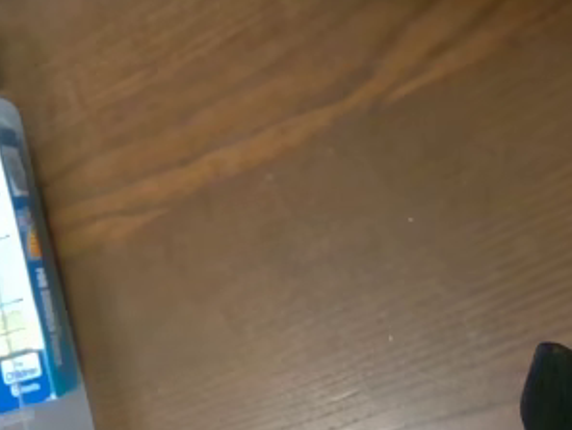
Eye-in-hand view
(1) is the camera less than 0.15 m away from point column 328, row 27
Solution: Nope.
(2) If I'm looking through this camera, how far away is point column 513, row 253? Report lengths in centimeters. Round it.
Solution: 33 cm.
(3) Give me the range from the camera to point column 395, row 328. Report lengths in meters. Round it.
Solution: 0.34 m.
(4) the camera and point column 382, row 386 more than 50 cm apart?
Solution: Nope.
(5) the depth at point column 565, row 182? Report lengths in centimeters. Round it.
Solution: 33 cm.
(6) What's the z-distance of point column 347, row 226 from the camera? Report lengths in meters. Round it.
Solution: 0.35 m.
